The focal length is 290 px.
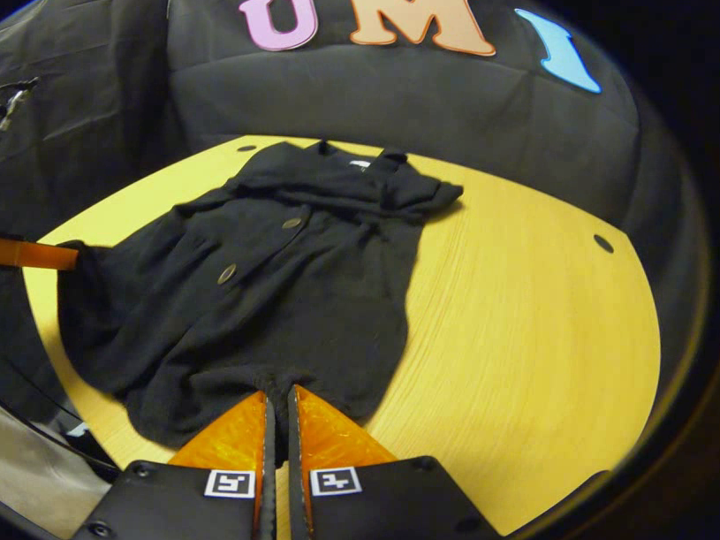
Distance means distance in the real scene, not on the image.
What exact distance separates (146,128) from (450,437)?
137.8cm

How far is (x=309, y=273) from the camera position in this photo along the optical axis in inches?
12.54

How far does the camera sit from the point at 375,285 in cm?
32.0

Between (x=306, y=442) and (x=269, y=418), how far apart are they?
0.079ft

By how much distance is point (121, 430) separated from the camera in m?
0.152

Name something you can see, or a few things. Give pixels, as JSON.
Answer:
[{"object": "garment", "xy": [262, 302]}]

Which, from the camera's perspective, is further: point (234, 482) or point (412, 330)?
point (412, 330)

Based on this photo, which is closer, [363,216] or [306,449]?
[306,449]

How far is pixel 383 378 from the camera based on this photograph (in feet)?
0.763

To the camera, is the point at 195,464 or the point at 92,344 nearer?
the point at 195,464

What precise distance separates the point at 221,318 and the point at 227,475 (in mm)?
218

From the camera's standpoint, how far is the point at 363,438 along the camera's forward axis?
3.58 inches

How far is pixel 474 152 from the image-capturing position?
0.610m

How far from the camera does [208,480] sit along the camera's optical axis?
49 mm

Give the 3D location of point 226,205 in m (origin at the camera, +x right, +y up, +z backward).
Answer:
(-0.211, 0.126, -0.433)

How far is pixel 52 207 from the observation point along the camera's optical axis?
20.16 inches

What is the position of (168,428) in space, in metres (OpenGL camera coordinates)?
(-0.139, -0.141, -0.157)

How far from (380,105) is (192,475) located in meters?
0.774
